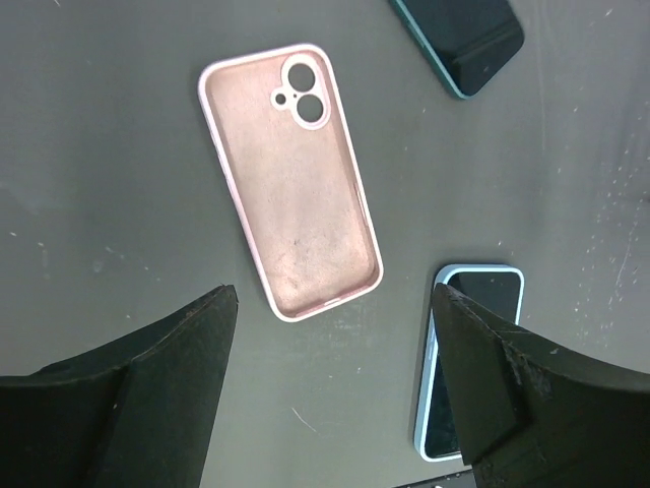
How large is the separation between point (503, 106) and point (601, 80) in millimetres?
102

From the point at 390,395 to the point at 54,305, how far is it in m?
0.220

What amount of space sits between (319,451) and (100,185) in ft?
0.720

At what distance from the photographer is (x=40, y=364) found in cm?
20.6

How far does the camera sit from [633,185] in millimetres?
345

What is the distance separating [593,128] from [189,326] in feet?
1.146

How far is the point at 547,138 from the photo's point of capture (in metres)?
0.303

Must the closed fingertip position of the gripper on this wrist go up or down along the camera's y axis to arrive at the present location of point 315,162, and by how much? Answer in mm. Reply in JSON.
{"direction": "up", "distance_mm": 69}

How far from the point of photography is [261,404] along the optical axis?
0.254 meters

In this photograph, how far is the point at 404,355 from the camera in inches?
11.31

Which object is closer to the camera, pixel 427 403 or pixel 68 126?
pixel 68 126

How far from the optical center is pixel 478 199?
0.948ft

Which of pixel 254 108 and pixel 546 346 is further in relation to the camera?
pixel 254 108

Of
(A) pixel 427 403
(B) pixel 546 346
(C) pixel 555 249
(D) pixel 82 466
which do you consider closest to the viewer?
(D) pixel 82 466

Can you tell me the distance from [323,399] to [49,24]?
259 millimetres

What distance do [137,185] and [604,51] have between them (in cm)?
35.5

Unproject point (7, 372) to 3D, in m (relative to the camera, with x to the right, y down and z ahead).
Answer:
(-0.166, 0.066, 0.202)

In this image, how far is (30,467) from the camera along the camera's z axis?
5.5 centimetres

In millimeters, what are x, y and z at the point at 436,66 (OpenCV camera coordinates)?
(68, -115, 255)

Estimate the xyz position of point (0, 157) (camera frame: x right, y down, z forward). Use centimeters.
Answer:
(-15.7, -4.2, 18.6)

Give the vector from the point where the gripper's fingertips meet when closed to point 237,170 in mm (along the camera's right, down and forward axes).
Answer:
(-53, -61, 74)

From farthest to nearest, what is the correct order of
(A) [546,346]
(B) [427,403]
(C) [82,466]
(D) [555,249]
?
1. (D) [555,249]
2. (B) [427,403]
3. (A) [546,346]
4. (C) [82,466]

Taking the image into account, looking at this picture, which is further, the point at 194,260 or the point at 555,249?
the point at 555,249

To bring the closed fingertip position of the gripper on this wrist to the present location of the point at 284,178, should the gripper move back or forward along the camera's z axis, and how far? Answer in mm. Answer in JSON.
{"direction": "forward", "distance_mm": 84}

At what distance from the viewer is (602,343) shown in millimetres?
365

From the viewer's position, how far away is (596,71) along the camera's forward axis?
310 millimetres

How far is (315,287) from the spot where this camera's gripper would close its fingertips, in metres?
0.102
